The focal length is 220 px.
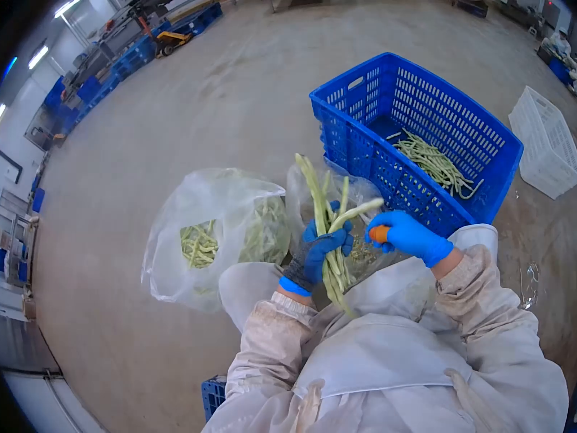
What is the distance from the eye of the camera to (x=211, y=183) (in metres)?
0.685

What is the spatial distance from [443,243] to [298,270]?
0.237 metres

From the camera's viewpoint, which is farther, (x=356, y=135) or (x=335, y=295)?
(x=356, y=135)

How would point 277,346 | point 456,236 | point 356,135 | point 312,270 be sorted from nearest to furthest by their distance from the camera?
point 277,346, point 312,270, point 456,236, point 356,135

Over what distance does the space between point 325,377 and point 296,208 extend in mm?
585

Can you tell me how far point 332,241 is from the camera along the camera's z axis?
1.179ft

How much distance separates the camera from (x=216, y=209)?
650 mm

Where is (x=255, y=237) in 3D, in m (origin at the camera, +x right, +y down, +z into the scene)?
(-0.102, 0.063, 0.674)

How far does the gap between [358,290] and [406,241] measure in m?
0.366

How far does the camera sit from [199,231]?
2.571 feet

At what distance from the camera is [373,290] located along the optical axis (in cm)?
59.9

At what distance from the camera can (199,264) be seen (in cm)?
73.2

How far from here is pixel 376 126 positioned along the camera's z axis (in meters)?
1.044

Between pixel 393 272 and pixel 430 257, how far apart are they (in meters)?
0.325

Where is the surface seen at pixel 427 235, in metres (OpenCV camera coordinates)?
(0.207, 0.027, 0.285)

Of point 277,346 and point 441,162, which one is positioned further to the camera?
point 441,162

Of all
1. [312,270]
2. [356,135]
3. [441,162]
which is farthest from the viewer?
[441,162]

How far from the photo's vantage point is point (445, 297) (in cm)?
26.4

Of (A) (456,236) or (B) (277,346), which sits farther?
(A) (456,236)

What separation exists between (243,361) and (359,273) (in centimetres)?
57.9

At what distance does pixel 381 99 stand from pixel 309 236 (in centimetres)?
91.9

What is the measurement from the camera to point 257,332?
1.106 feet

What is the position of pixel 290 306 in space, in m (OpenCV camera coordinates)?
(0.001, 0.150, 0.353)
